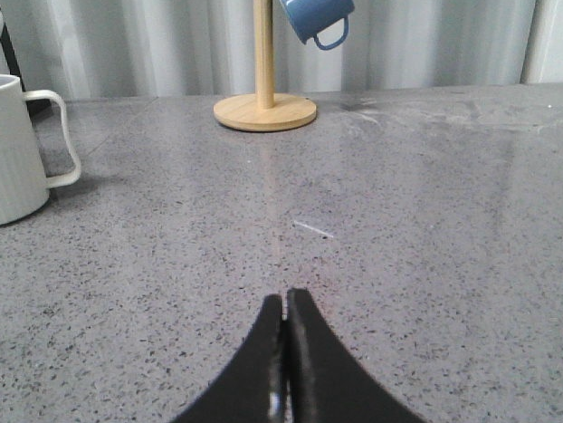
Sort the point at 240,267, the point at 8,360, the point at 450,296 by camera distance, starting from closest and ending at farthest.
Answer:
the point at 8,360 < the point at 450,296 < the point at 240,267

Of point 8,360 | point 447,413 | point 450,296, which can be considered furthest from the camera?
point 450,296

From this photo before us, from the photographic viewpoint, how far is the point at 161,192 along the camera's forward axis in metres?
0.376

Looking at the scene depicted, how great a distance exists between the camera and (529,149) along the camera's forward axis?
17.08 inches

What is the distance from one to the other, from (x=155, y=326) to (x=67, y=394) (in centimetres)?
5.0

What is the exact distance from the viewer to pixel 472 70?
688mm

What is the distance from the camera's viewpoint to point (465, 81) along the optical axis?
0.696 m

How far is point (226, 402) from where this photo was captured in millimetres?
69

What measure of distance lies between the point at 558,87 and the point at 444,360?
0.595 metres

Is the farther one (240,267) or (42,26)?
(42,26)

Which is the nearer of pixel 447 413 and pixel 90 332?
pixel 447 413

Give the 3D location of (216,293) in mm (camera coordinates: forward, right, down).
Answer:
(256, -37, 47)

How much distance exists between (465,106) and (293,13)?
0.838 feet

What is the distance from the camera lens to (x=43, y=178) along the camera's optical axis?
0.354 metres

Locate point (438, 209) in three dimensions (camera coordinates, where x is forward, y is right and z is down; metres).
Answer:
(0.334, 0.117, -0.001)

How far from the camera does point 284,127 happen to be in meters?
0.508

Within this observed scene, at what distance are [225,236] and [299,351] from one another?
0.748ft

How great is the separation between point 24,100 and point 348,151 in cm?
28.2

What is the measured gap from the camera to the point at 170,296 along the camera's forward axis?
10.05 inches

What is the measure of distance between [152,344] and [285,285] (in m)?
0.079

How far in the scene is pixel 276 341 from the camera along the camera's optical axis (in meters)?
0.088

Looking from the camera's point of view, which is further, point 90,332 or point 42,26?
point 42,26

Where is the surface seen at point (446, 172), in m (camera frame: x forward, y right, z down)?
(0.393, 0.145, -0.034)
